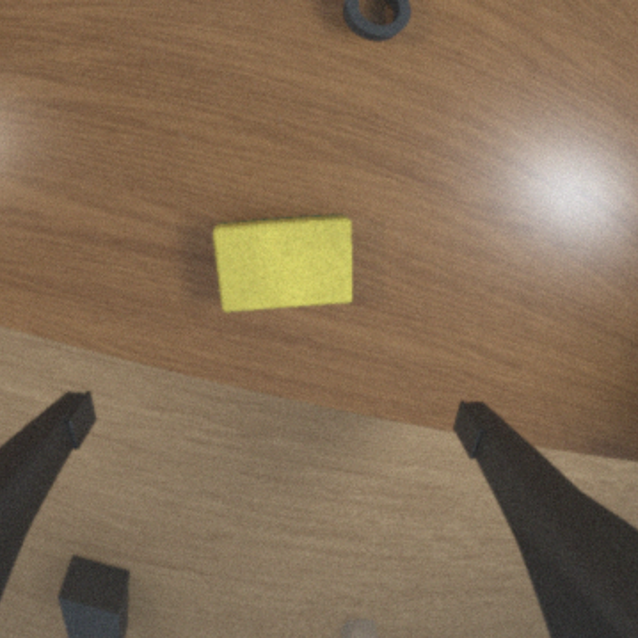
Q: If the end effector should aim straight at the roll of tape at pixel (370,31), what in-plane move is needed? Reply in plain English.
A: 6.7 centimetres right and 17.1 centimetres up, then it's aligned.
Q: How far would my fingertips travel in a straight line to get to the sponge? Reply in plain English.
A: It measures 21.7 centimetres.
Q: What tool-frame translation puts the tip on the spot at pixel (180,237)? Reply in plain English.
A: Looks like 8.1 centimetres left, 0.7 centimetres up and 24.1 centimetres forward.
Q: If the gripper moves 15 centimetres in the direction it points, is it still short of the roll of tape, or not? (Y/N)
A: Y
